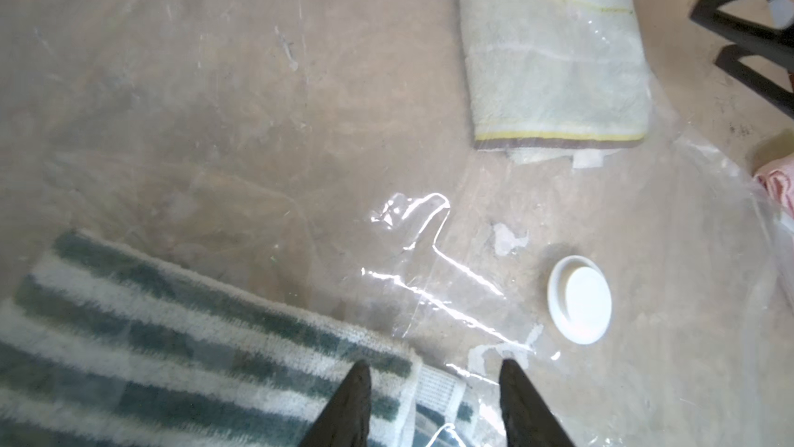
Query: Robot, how far forward along the gripper's pointing direction is the woven tag seen at 433,386 from your fingertips? (in millimeters) Leave out the unit.
Result: 41
Query: How much lateral travel brings the tool tip in line with the woven tag seen at 433,386? (in millimeters) Leave out the unit. Positive means right.
Result: -3
Query: To have my jaws aim straight at the woven tag seen at 433,386, which way in my camera view: up or down?
Result: down
